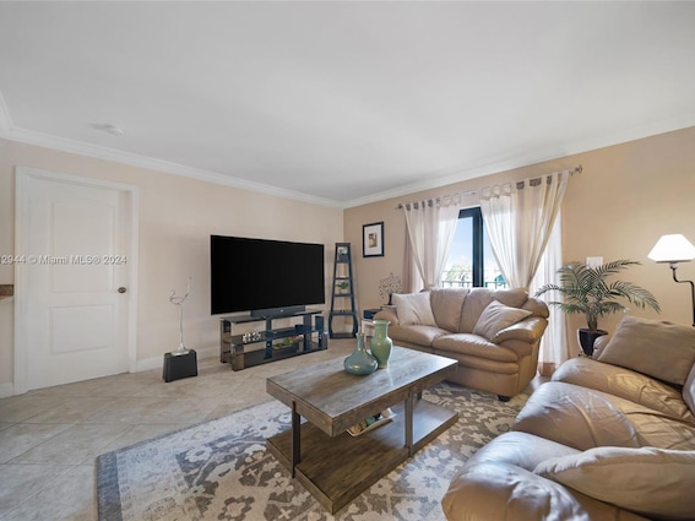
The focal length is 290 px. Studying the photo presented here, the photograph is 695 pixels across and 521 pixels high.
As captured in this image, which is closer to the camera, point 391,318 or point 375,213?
point 391,318

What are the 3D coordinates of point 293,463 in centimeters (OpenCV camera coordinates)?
(-29, 113, 164)

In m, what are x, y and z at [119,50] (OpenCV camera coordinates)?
(-1.35, -1.24, 1.80)

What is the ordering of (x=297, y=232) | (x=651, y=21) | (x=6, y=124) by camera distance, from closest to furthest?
(x=651, y=21), (x=6, y=124), (x=297, y=232)

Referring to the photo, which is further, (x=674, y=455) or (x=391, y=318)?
(x=391, y=318)

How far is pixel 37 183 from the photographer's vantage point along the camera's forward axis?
2.99m

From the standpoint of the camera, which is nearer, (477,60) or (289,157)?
(477,60)

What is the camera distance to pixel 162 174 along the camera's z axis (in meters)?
3.60

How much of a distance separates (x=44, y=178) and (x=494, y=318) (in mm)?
4644

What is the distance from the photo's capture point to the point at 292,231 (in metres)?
4.79

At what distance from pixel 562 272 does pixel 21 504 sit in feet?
14.3

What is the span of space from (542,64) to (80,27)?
2.69m

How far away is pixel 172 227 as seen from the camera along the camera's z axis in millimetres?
3674

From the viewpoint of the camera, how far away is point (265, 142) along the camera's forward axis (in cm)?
299

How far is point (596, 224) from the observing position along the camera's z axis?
2.86 metres

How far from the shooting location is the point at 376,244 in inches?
195

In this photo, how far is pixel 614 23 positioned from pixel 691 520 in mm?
2158

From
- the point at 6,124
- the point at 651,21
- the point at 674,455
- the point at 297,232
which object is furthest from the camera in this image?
the point at 297,232

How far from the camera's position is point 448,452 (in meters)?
1.79

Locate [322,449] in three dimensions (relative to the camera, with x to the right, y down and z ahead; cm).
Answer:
(-14, 114, 176)

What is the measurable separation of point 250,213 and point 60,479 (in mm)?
3238

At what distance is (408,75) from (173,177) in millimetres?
3087

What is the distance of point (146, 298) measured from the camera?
3.47m
